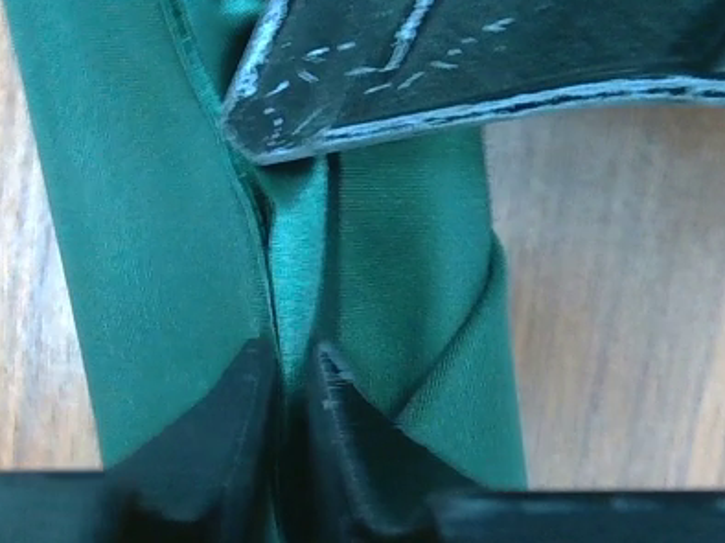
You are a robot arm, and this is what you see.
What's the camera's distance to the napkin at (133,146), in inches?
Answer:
5.7 in
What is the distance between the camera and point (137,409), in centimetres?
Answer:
15.7 cm
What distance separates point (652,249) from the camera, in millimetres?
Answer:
159 mm
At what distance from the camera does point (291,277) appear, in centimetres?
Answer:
14.3 cm
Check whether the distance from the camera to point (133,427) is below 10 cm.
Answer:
nope
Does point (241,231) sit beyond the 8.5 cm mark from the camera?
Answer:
yep
